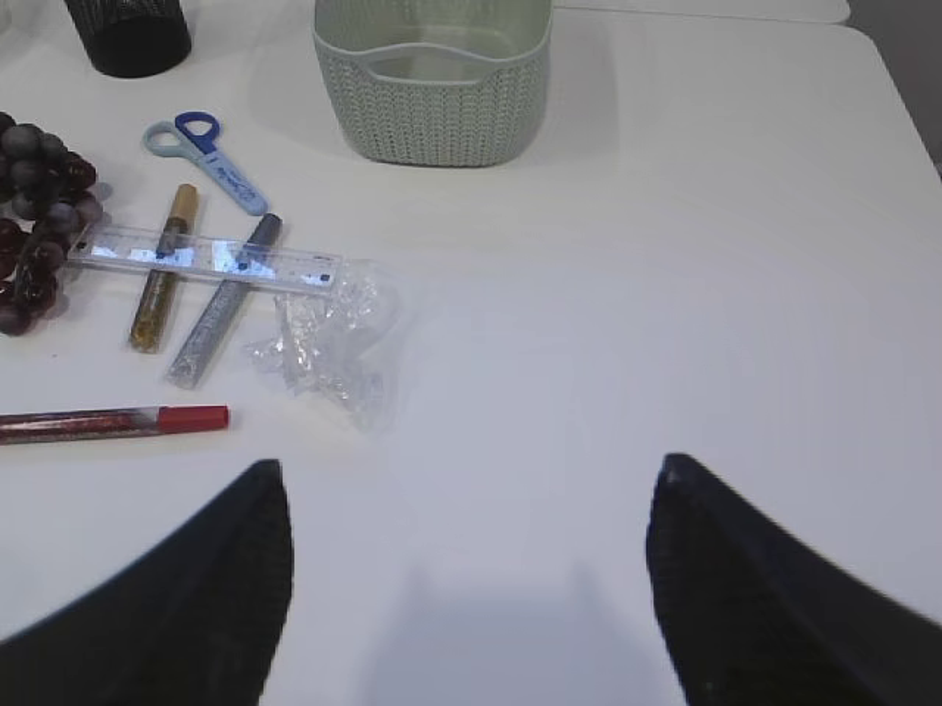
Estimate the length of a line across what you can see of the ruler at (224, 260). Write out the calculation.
Physical size ≈ 15.8 cm
Edge pixels: (76, 242), (336, 275)
Size in pixels = √((336 − 76)² + (275 − 242)²) = 262 px
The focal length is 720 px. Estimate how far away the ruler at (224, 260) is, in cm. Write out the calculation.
Distance = focal length × physical size ÷ size in pixels = 720 × 15.8 ÷ 262 = 43.4 cm
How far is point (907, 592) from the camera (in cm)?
34.4
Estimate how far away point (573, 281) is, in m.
0.456
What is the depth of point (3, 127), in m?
0.442
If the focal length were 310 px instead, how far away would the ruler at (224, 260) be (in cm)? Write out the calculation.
Distance = focal length × physical size ÷ size in pixels = 310 × 15.8 ÷ 262 = 18.7 cm
